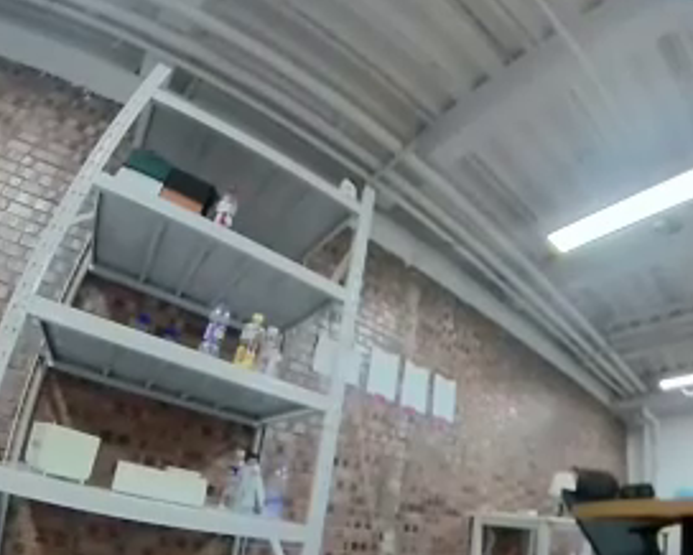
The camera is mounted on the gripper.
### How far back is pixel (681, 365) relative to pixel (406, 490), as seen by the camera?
5.5 ft

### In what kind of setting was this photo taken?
It was taken indoors, in a room with an industrial style.

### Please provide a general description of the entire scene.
The photo shows a tilted view of an indoor space with a tall, light-coloured metal shelving unit holding bottles and boxes. Behind it is a brick wall with several sheets of paper on it. Pipes run along the ceiling, and part of a desk and a dark chair appear at the lower right.

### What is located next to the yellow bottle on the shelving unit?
Other bottles stand next to the yellow bottle.

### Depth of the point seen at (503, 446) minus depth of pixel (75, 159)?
2.9 ft

